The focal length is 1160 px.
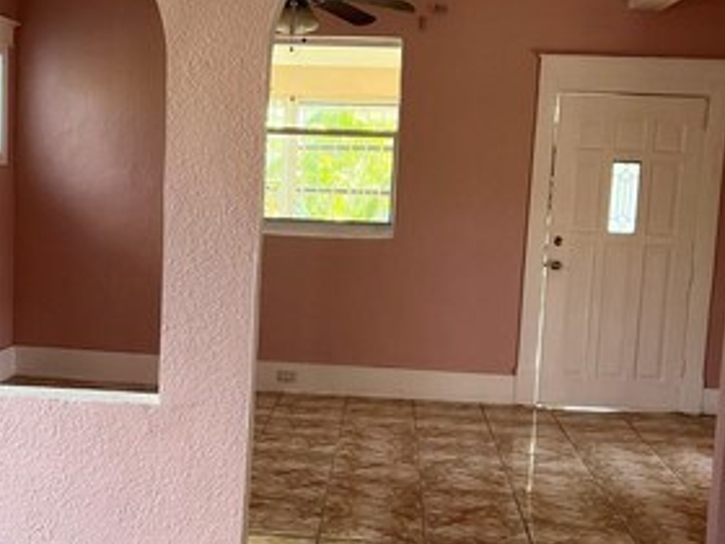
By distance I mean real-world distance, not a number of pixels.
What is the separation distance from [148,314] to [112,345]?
313 mm

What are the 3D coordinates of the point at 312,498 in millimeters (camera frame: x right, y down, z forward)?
(-219, 971, 4940)

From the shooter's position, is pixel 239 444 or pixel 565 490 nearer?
pixel 239 444

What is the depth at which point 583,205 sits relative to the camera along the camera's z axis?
276 inches

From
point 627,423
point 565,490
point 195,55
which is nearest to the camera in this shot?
point 195,55

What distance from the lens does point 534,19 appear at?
6.95 metres

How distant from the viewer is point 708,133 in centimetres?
695

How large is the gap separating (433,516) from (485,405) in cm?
236

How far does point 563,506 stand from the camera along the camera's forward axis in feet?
16.5

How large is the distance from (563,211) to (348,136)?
1.36m

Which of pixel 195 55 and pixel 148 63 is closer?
pixel 195 55

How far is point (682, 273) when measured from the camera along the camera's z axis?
7.04m

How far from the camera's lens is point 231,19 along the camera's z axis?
259cm

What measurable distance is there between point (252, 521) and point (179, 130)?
2.36 m

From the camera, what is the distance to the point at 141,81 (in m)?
6.99

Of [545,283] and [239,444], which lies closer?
[239,444]

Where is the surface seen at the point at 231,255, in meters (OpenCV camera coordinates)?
(-0.30, -0.04, 2.64)

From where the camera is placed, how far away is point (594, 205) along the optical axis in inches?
276

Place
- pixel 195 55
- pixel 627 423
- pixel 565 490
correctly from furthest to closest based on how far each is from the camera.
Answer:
pixel 627 423
pixel 565 490
pixel 195 55

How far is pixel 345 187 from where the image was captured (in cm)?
722

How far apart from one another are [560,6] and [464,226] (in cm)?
138

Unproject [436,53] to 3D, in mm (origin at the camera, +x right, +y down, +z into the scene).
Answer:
(425, -1285, 6962)

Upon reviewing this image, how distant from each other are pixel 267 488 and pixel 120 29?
3263 mm
